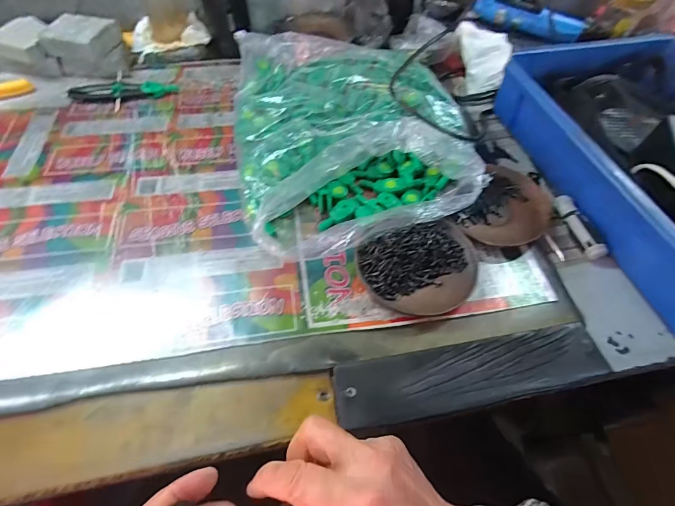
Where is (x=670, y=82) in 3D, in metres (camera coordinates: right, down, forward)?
(0.487, -0.250, 0.524)

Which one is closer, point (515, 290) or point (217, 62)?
point (515, 290)

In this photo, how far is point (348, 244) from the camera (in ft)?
1.14

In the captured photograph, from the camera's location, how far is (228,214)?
390 mm

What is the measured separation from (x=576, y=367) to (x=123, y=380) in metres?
0.37

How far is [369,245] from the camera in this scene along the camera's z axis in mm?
349

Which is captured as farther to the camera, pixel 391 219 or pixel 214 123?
pixel 214 123

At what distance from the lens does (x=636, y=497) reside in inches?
23.22

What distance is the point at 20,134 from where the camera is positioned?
45.9 centimetres

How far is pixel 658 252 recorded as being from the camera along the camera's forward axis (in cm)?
31.7

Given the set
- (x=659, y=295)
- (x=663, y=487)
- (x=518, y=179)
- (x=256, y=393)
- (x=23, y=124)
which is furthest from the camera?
(x=663, y=487)

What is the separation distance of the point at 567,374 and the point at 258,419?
0.831ft

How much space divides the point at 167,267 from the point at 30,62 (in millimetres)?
415

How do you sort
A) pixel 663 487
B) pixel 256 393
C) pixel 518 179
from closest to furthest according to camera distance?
pixel 256 393 < pixel 518 179 < pixel 663 487

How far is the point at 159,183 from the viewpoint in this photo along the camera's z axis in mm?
412

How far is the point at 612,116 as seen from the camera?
521 mm

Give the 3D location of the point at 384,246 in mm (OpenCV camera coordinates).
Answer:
(45, -6, 342)

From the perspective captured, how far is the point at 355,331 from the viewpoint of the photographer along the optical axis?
316mm

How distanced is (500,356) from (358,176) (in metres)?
0.24

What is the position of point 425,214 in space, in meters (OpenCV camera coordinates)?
(0.089, -0.039, 0.362)

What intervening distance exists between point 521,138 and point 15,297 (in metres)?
0.58

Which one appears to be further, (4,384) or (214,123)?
(214,123)

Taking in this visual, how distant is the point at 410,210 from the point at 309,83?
9.26 inches
